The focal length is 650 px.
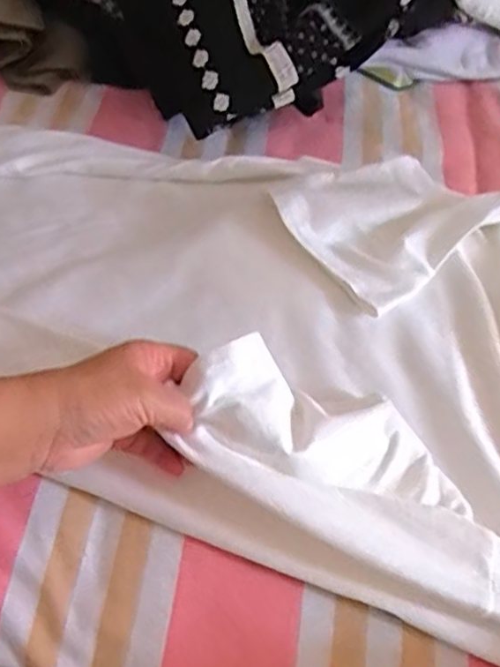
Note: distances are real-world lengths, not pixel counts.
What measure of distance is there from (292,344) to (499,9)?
0.526 meters

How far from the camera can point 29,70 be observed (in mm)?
662

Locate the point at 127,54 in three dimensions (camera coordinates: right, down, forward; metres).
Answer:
(-0.127, -0.278, 0.676)

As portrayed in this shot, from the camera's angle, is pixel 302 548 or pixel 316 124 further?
pixel 316 124

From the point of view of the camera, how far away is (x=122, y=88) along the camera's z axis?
2.243 ft

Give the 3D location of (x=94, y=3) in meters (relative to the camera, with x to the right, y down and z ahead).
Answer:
(-0.155, -0.320, 0.657)

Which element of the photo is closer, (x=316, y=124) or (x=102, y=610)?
(x=102, y=610)

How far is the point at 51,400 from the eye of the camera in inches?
12.60

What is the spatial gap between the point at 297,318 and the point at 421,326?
8.5 cm

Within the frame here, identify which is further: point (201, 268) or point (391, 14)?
point (391, 14)

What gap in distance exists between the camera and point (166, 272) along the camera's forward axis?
50.3cm

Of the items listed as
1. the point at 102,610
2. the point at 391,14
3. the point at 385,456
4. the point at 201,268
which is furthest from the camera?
the point at 391,14

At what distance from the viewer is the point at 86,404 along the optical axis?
326 mm

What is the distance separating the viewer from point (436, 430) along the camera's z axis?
45.8 cm

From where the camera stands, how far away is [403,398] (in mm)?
466

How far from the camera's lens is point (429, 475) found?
42.6cm

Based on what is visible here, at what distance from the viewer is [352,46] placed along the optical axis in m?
0.620

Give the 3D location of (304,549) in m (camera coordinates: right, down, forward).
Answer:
(0.030, 0.124, 0.371)

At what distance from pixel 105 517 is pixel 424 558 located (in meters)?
0.186

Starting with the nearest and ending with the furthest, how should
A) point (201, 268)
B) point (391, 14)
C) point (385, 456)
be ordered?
point (385, 456)
point (201, 268)
point (391, 14)

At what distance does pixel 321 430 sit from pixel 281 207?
0.196 metres

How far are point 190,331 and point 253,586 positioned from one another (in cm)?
18.5

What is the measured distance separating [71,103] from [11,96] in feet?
0.196
